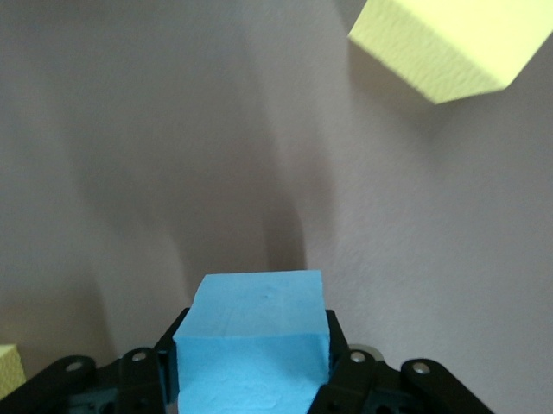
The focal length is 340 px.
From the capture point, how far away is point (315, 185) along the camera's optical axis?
19.1cm

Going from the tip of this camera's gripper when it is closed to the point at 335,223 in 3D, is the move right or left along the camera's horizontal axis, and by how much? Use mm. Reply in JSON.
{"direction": "right", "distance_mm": 43}

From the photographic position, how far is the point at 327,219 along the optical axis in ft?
0.641

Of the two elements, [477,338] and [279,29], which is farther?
[477,338]

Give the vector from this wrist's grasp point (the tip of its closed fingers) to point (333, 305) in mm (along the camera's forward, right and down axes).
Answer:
(43, 44, -3)

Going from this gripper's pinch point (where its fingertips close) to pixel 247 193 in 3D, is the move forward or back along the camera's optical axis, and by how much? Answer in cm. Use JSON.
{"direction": "forward", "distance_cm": 2.9}

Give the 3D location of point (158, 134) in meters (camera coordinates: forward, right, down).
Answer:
(0.188, -0.068, -0.043)

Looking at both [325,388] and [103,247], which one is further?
[103,247]

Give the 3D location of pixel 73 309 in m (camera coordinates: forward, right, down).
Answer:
(0.214, -0.133, 0.064)

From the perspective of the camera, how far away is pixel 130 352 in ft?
0.382

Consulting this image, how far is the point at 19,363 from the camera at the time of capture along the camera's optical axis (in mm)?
223

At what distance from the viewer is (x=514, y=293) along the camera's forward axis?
0.202 metres

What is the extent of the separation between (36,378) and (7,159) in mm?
149

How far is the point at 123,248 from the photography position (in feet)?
0.669

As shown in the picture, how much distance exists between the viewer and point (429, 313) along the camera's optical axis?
0.207 meters

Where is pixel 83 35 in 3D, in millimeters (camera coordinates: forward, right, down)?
(177, -105, -93)

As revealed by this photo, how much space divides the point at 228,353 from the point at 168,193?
4.21 inches

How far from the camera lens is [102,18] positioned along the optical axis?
0.175 meters

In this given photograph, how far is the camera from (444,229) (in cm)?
19.5

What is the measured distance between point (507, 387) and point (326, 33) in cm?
24.6

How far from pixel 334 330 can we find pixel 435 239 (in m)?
0.098

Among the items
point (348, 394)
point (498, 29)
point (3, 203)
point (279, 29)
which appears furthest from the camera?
point (3, 203)

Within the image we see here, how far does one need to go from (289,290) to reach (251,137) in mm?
87

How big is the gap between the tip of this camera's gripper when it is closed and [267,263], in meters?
0.049

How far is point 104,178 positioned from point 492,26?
199 millimetres

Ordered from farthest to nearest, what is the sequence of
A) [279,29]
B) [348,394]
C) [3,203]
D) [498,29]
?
[3,203]
[279,29]
[498,29]
[348,394]

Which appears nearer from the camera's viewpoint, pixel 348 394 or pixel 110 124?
pixel 348 394
